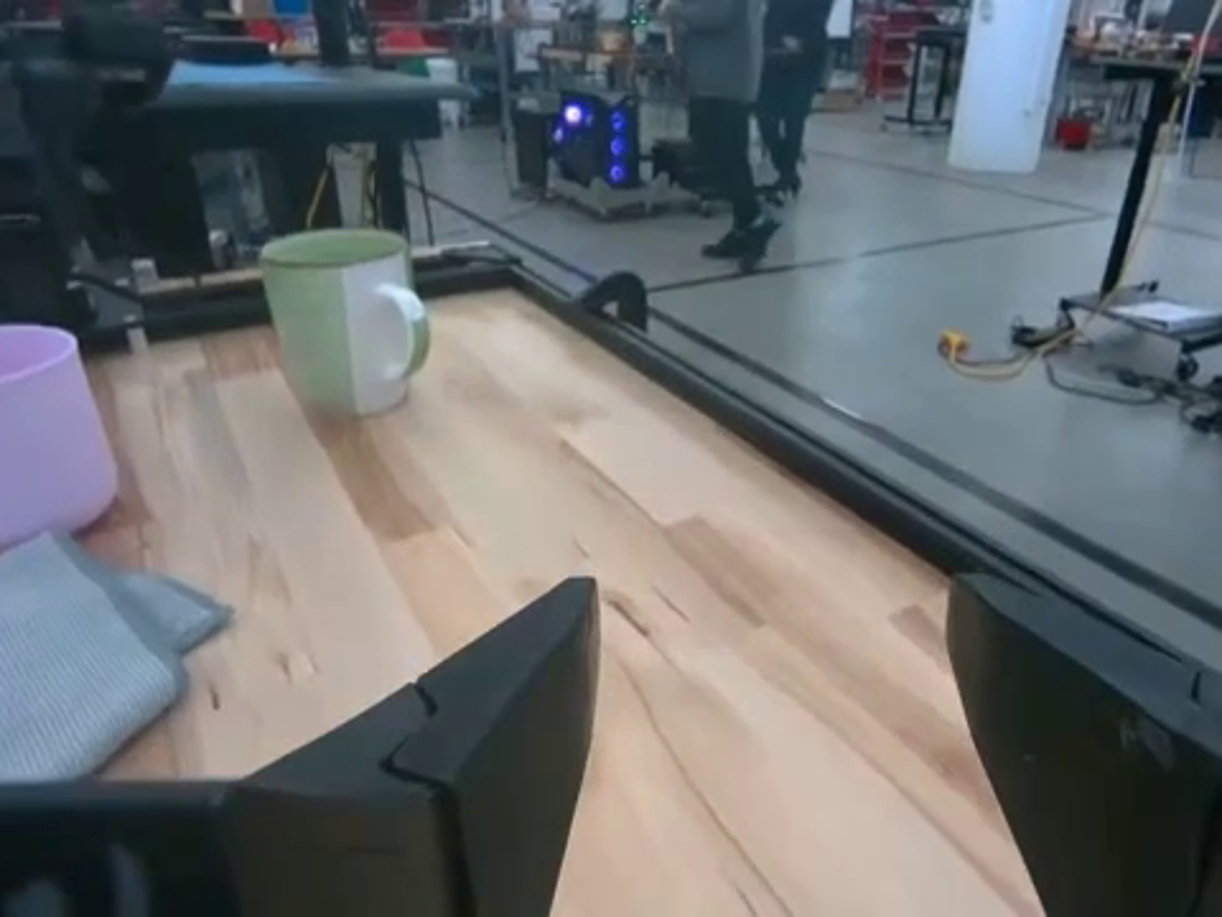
Prompt: Looking at the green mug at 344,304, how wide is it, in inches?
Response: The width of the green mug at 344,304 is 3.7 in.

Prompt: Farther one, the green mug at 344,304 or the cloth at 34,648?
Response: Between the green mug at 344,304 and the cloth at 34,648, the one lying at greater depth is the green mug.

Prompt: Estimate how far the cloth at 34,648 lies from the green mug at 344,304 in the physical scene. [inches]
Response: The cloth at 34,648 lies at a distance from the green mug at 344,304 of about 9.6 in.

